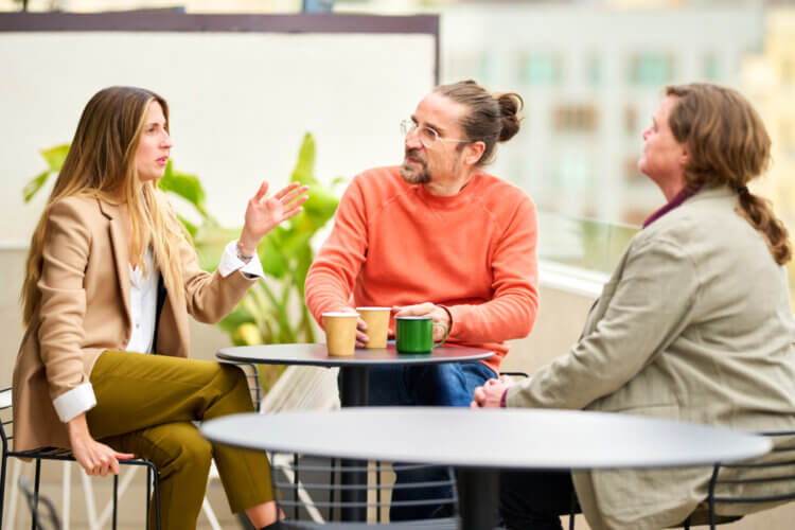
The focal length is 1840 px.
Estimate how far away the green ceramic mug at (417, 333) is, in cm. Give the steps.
Endpoints: (395, 335), (433, 335)
Real span ≈ 8.3 cm
Span in the image = 433 − 395 = 38 px
Distance = focal length × real span ÷ span in the image = 1840 × 8.3 ÷ 38 = 401.9 cm
